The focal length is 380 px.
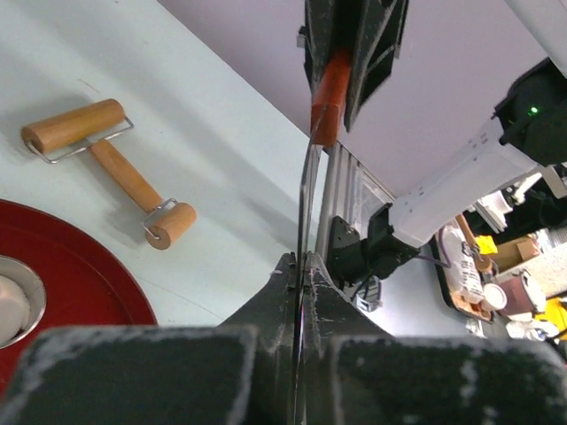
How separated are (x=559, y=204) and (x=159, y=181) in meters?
1.41

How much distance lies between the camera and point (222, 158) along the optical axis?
566 mm

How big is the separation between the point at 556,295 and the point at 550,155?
4327mm

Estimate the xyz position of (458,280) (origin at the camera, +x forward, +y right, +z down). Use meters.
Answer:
(0.862, 0.407, 0.158)

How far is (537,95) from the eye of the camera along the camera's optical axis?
1.168 feet

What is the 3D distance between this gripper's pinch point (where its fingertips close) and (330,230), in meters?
0.53

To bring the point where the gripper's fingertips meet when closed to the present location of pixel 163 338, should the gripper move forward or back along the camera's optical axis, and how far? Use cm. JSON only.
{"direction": "back", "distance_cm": 11.4}

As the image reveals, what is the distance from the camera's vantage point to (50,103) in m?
0.42

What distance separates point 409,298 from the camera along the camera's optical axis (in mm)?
765

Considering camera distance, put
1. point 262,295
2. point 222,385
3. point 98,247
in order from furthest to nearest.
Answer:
point 98,247, point 262,295, point 222,385

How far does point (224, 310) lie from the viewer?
1.505 feet

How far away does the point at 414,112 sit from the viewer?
748mm

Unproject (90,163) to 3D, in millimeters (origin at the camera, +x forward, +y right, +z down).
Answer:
(422, -207, -53)

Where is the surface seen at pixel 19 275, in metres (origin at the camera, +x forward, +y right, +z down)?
(0.314, -0.211, 0.051)

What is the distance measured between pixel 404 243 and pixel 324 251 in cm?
15.1

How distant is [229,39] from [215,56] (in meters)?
0.06

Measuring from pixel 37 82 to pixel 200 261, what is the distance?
10.26 inches

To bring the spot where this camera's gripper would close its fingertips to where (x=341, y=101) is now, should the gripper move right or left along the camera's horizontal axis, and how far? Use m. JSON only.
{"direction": "right", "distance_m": 0.027}

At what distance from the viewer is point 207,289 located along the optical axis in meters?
0.46

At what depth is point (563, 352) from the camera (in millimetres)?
2218

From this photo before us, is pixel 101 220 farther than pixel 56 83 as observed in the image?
No

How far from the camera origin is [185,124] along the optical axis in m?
0.55

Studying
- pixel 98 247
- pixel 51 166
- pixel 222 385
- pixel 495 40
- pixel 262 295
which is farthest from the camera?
pixel 495 40

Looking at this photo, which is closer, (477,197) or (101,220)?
(101,220)

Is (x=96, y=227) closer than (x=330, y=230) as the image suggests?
Yes

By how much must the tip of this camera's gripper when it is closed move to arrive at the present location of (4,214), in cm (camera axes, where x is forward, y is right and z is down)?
(18.4, -24.2, -1.7)

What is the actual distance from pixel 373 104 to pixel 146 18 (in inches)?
16.93
